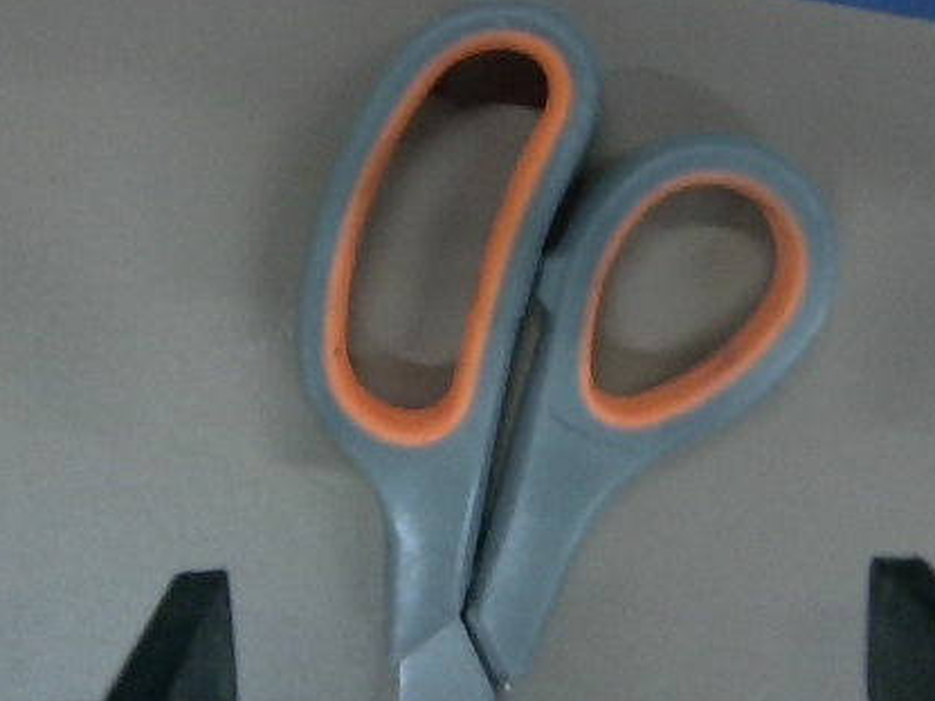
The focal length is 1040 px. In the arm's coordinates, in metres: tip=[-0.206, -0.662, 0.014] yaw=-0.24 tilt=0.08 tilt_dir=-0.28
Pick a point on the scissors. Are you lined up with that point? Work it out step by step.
Scissors: pixel (477, 571)
Where the gripper would land: (539, 576)
Offset right in the image ≈ -0.009 m
Offset up in the image ≈ 0.001 m
Image right, in the arm's axes = (cos(yaw), sin(yaw)) = (cos(-0.24), sin(-0.24)) = (0.971, -0.238)
Image up, in the arm's axes = (-sin(yaw), cos(yaw)) = (0.238, 0.971)
Move = offset right × image right + offset up × image up = -0.009 × (0.971, -0.238) + 0.001 × (0.238, 0.971) = (-0.009, 0.003) m
Target = tip + move = (-0.206, -0.662) + (-0.009, 0.003) = (-0.215, -0.659) m
Length of the move = √((-0.009)² + 0.003²) = 0.009 m
Lined up (within 0.02 m)? 0.009 < 0.02, so yes
